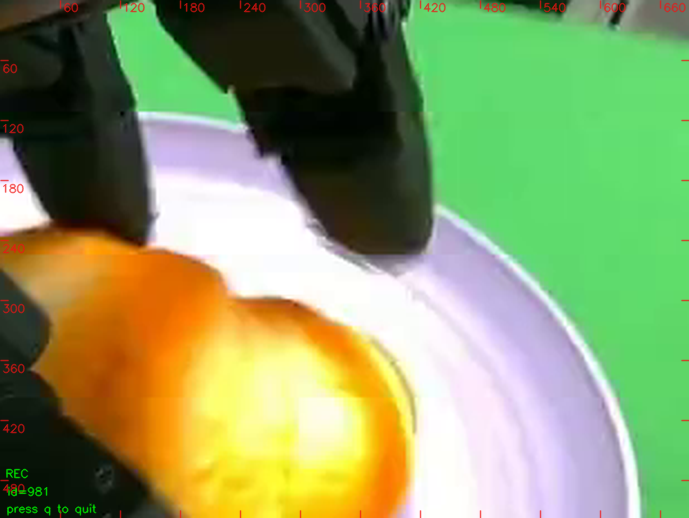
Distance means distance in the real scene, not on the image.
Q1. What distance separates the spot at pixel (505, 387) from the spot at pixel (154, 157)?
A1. 12.1 cm

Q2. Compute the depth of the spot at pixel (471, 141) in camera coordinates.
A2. 35.9 cm

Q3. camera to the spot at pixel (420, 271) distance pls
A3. 25.9 cm

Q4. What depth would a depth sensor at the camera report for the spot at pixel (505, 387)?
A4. 23.2 cm

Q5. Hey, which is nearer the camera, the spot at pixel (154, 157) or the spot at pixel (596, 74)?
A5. the spot at pixel (154, 157)

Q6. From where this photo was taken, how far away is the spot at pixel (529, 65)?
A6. 44.0 cm

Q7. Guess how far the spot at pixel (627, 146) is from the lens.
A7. 39.2 cm

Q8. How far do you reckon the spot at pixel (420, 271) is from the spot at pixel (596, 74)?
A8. 24.0 cm

